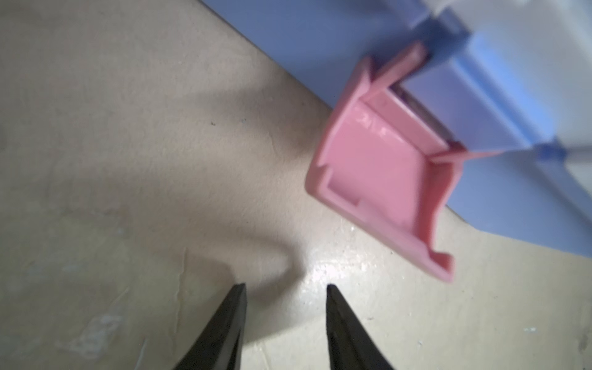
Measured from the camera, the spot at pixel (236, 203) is 4.0 inches away.
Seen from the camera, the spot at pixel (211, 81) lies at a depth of 3.8 inches.
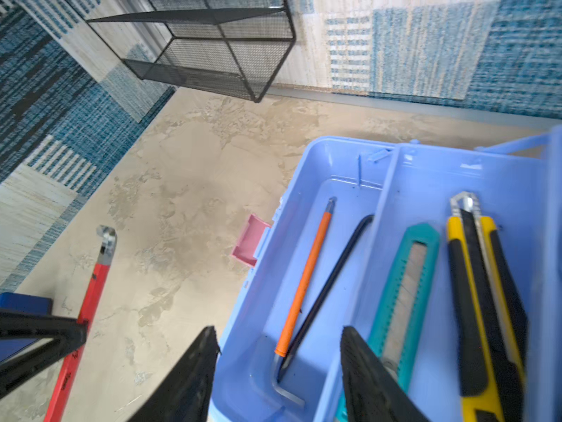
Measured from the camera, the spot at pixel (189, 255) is 13.9 inches away.
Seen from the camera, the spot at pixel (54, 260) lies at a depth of 17.6 inches.
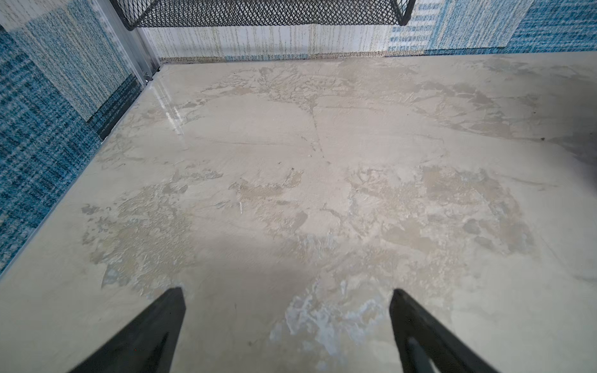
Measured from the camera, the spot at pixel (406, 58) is 13.6 inches away.
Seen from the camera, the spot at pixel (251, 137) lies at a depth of 9.8 inches.
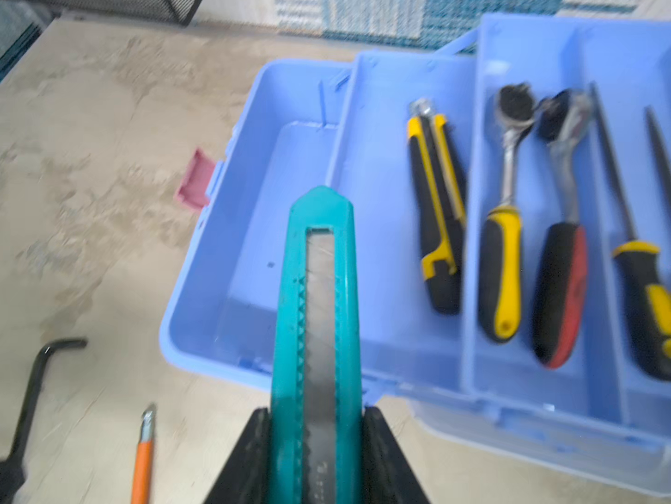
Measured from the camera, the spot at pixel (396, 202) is 8.9 inches away.
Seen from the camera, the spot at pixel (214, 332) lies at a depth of 10.5 inches.
